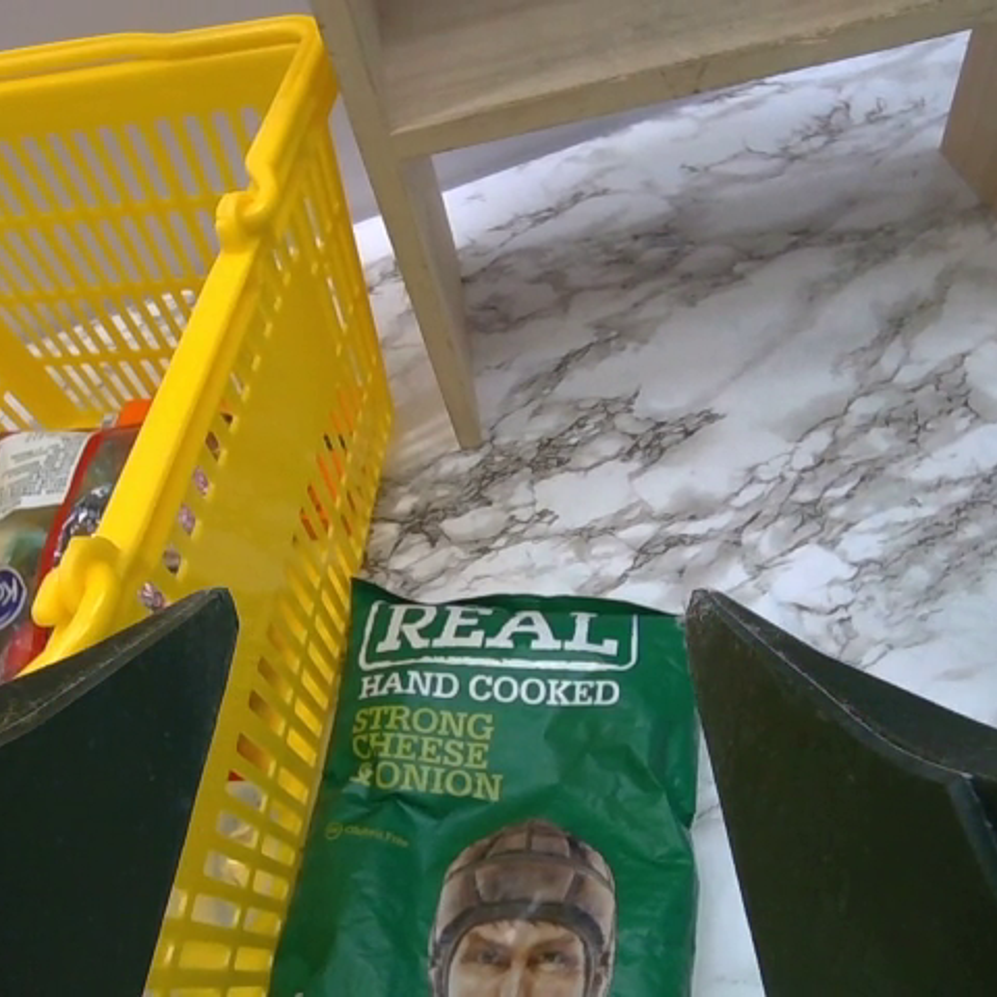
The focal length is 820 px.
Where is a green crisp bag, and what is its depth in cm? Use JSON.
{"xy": [497, 850], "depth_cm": 33.5}
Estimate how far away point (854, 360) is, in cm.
50.3
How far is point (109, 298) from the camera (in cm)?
49.9
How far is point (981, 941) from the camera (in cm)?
6.5
